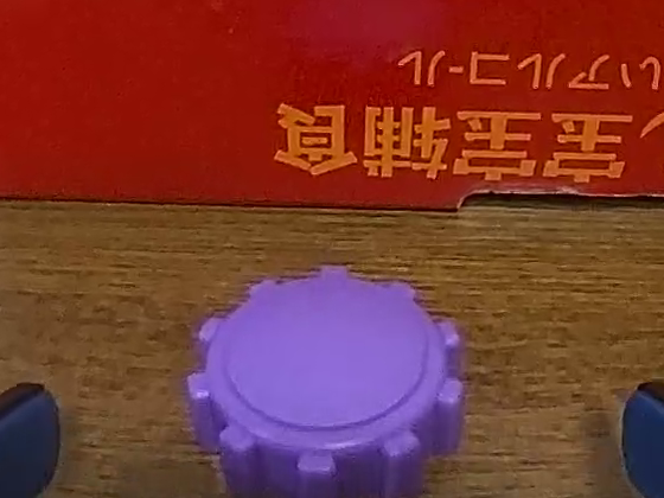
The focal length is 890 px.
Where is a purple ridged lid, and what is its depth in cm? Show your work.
Pixel: (326, 407)
Edges: (185, 393), (465, 393)
Apparent size = 465 - 185 = 280 px
Physical size: about 5.2 cm
Distance = focal length * physical size / apparent size = 890 * 5.2 / 280 = 16.5 cm
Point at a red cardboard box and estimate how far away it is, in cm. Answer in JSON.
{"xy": [527, 116], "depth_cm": 20.6}
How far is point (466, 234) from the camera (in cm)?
22.1
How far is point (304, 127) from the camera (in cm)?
21.3
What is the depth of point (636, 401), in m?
0.134
